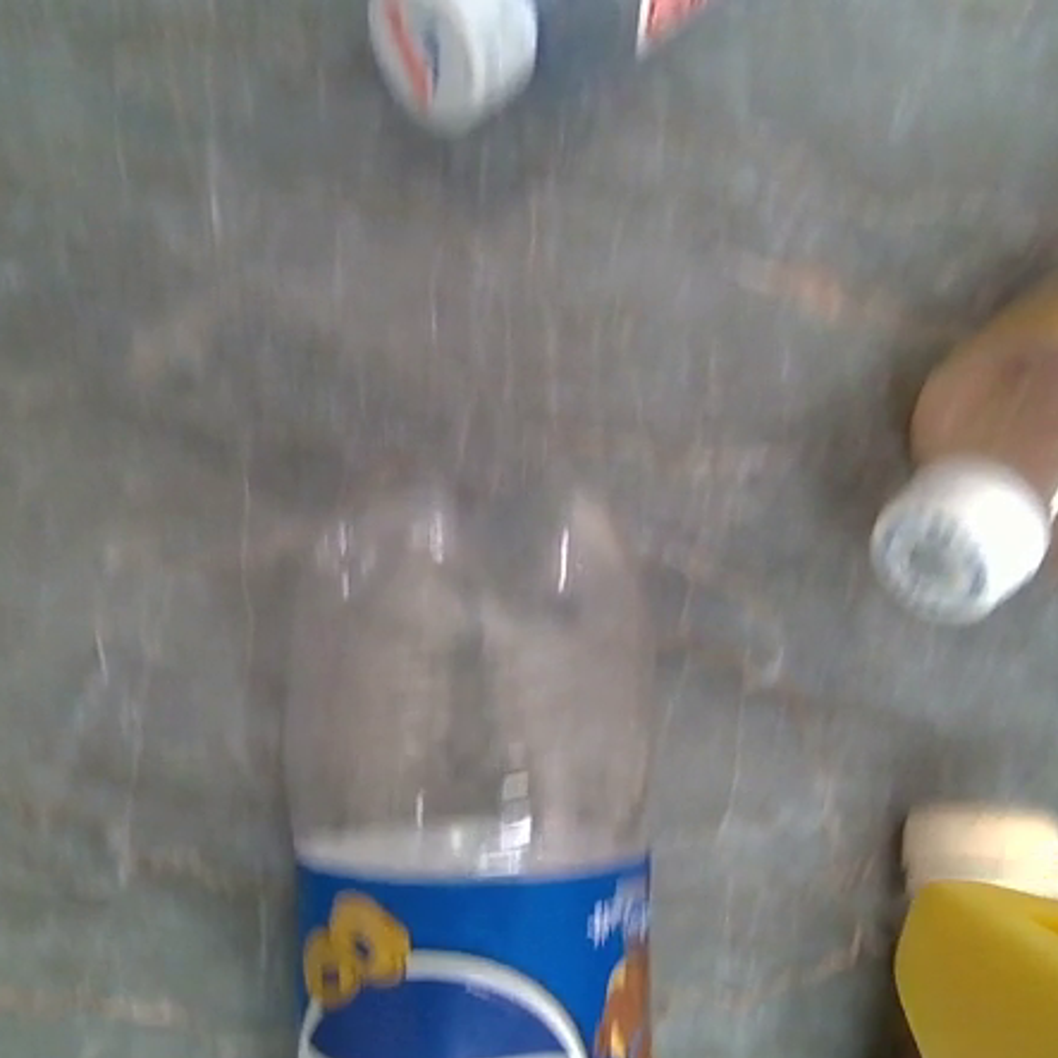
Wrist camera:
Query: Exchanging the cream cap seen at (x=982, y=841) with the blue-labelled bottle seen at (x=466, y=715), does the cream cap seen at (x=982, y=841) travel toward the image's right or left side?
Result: left
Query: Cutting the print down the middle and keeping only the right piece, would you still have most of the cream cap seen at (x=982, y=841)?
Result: yes
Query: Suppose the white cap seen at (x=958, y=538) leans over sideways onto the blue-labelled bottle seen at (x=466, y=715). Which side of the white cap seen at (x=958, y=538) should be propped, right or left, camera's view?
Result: left
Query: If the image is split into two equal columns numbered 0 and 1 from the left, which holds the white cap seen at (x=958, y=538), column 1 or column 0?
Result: column 1
